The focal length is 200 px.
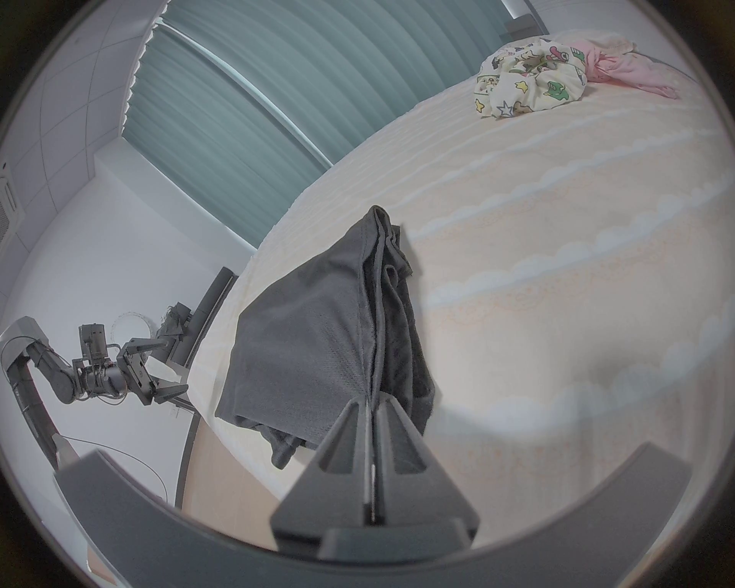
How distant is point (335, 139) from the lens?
1.30m

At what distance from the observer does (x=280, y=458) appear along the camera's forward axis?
9.7 centimetres

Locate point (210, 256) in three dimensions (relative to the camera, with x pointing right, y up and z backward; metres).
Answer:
(-1.867, 0.456, -1.965)

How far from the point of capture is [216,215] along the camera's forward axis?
200.1 centimetres

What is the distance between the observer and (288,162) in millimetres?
1474

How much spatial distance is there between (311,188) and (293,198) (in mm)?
867

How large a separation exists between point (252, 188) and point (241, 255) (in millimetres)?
906

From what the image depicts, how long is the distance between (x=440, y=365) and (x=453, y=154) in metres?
0.27

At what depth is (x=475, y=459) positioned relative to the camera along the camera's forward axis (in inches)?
2.50

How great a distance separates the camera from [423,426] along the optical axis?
0.09m

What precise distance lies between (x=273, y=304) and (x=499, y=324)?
0.23 meters

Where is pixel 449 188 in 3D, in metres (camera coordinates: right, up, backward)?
(0.086, 0.110, -0.183)

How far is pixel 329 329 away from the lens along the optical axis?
132 mm

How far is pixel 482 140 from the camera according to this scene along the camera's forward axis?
0.635 ft

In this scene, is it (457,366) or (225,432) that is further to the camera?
(225,432)

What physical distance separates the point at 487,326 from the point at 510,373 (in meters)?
0.03

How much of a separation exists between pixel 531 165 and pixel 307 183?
1886mm

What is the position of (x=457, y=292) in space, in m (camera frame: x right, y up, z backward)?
(0.057, 0.001, -0.119)

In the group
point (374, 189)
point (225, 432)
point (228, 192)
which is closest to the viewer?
point (225, 432)

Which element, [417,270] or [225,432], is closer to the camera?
[417,270]

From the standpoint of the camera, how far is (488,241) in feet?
0.40

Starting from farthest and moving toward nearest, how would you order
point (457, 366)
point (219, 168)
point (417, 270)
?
point (219, 168)
point (417, 270)
point (457, 366)
